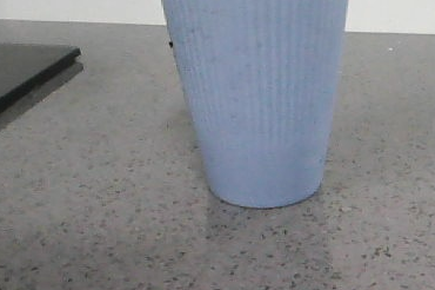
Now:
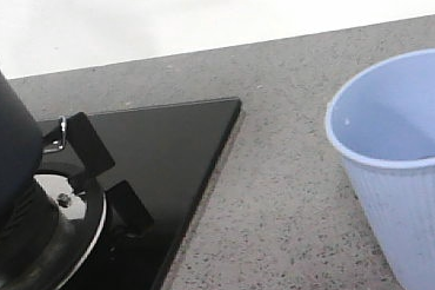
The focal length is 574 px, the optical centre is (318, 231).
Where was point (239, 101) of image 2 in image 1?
[77, 50]
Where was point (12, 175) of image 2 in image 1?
out of view
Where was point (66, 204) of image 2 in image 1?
out of view
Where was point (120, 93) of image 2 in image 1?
out of view
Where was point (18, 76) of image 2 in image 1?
out of view
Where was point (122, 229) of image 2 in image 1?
out of view
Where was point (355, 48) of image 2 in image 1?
hidden
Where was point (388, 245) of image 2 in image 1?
[199, 106]
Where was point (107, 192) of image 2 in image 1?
out of view
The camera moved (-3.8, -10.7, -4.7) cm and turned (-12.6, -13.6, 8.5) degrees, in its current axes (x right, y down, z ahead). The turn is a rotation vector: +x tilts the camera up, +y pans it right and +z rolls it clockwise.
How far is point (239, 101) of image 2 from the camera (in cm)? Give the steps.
Same point in image 1: (77, 50)
Lens distortion: small
Without the rotation = (77, 50) rotated by (12.6, 13.6, -8.5) degrees = (178, -51)
Disparity in y = -51 - 101 = -152 px
Pixels from centre = -51 - 231 = -282 px
Depth = (focal length × move down - pixels from centre × move ahead) / disparity = (574 × (-10.7) - (-282) × (-4.7)) / (-152) = (-6141.8 - 1325.4) / (-152) = -7467.2 / (-152) = 49.1 cm
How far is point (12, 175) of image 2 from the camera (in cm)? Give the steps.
Same point in image 1: out of view, so can't triangulate
Estimated depth ≈ 35.6 cm
